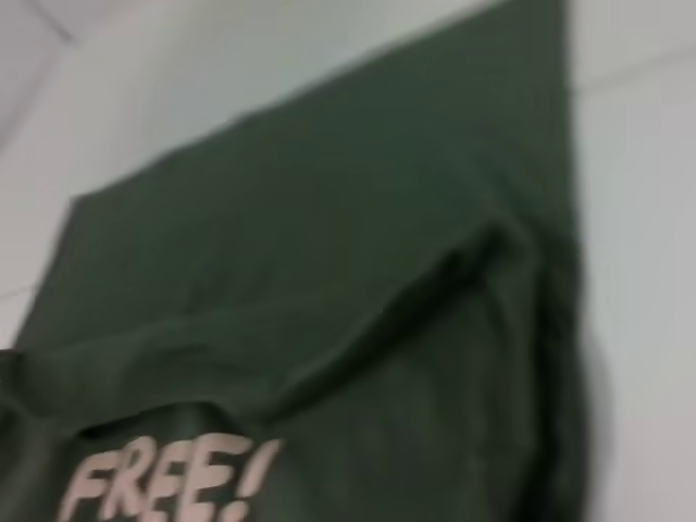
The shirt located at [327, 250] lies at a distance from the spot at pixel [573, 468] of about 220 millimeters.
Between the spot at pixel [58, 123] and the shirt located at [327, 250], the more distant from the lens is the spot at pixel [58, 123].
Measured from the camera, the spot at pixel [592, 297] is 299 millimeters away.
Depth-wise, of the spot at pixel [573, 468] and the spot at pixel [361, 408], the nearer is the spot at pixel [573, 468].
